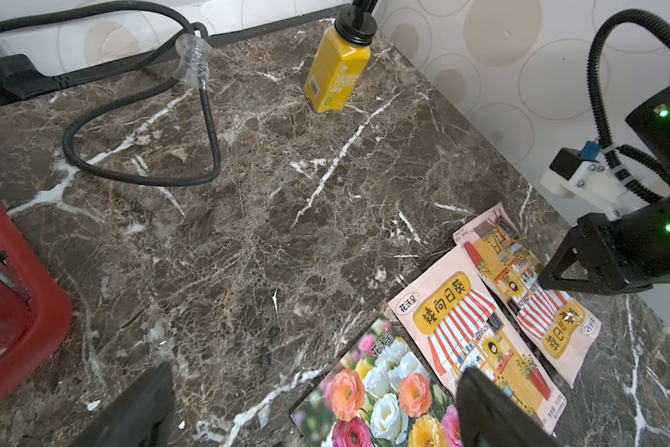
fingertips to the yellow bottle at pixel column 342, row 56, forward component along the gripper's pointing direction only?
About 30.2 cm.

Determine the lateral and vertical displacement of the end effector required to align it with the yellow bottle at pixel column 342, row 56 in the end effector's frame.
Move 3.2 cm to the right and 5.6 cm up.

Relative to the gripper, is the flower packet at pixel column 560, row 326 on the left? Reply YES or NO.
NO.

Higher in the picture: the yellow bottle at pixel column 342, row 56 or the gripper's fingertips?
In the picture, the yellow bottle at pixel column 342, row 56 appears higher than the gripper's fingertips.

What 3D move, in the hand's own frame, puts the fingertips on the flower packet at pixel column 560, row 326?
In the gripper frame, the offset from the fingertips to the flower packet at pixel column 560, row 326 is 28.0 cm to the right, 20.0 cm down and 21.0 cm forward.

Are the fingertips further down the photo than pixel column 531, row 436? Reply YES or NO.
NO.

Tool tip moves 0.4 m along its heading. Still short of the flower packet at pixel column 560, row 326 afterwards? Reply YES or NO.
NO.

